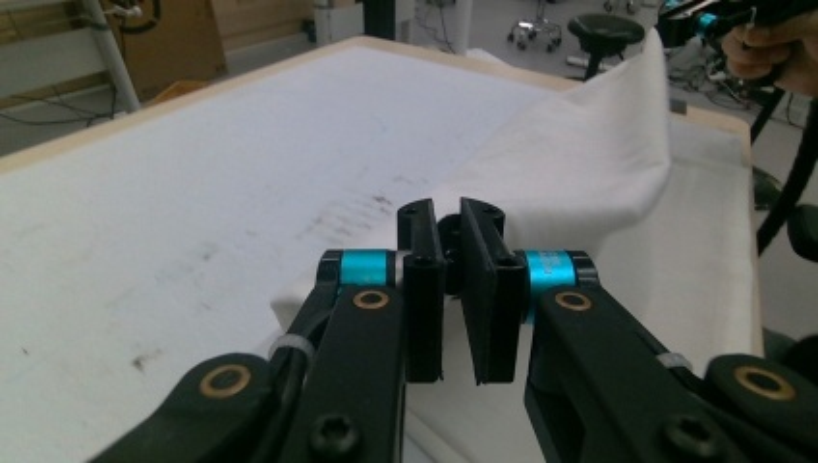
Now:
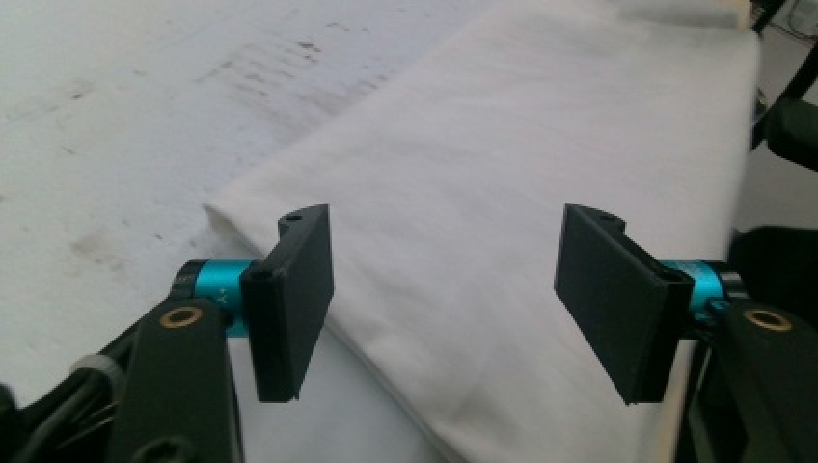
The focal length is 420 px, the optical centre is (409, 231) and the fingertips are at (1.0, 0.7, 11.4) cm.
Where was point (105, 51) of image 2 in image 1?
[222, 215]
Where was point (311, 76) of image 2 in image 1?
[386, 226]
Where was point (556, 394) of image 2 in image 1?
out of view
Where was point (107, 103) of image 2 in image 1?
[229, 261]
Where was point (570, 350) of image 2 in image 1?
out of view
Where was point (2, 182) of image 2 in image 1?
[160, 337]
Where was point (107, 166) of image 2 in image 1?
[237, 320]
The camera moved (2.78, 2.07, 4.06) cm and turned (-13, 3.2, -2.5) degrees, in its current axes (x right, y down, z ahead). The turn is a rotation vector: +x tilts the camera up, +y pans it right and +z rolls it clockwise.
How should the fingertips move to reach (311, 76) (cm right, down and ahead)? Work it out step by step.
Match in image 1: (386, 226)
Lens distortion: small
With the camera's turn undone = (386, 226) rotated by (13, -3.2, 2.5) degrees = (364, 127)
Disparity in x = 364 − 311 = 53 px
Pixels from centre = 364 − 409 = -45 px
Depth = (focal length × move right − pixels from centre × move ahead) / disparity = (420 × 2.78 − (-45) × 4.06) / 53 = (1167.6 − (-182.7)) / 53 = 1350.3 / 53 = 25.5 cm
Right of the camera = (x − centre x) × depth / focal length = (311 − 409) × 25.5 / 420 = -6.0 cm
Down from the camera = (y − centre y) × depth / focal length = (76 − 231) × 25.5 / 420 = -9.4 cm
Offset = (right, down, depth) − fingertips = (-6.0, -9.4, 25.5) − (1.0, 0.7, 11.4) = (-7.0, -10.1, 14.1) cm
Would the fingertips close on that exact spot? no
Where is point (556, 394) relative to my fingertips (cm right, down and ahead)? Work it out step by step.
Match in image 1: out of view, so can't triangulate
Depth ≈ 14.6 cm
Right of the camera = (x − centre x) × depth / focal length = (556 − 409) × 14.6 / 420 = 5.1 cm
Down from the camera = (y − centre y) × depth / focal length = (394 − 231) × 14.6 / 420 = 5.7 cm
Offset = (right, down, depth) − fingertips = (5.1, 5.7, 14.6) − (1.0, 0.7, 11.4) = (4.1, 5.0, 3.2) cm
Would the fingertips close on that exact spot? no
